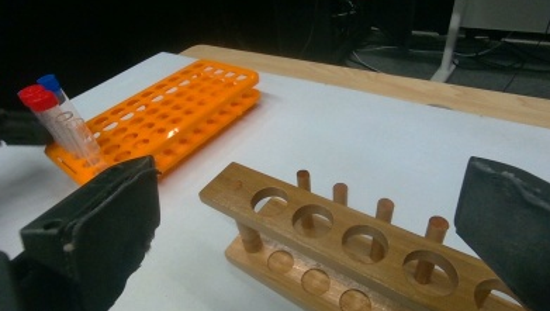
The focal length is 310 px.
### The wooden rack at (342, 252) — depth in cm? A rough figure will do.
approx. 15 cm

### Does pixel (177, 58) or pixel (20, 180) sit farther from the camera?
pixel (177, 58)

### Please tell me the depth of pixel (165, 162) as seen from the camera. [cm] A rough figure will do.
approx. 33 cm

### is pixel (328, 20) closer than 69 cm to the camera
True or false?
false

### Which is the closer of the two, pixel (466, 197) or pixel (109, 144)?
pixel (466, 197)

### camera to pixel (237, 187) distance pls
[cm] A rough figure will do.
approx. 20 cm

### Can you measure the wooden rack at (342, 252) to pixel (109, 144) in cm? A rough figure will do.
approx. 28 cm

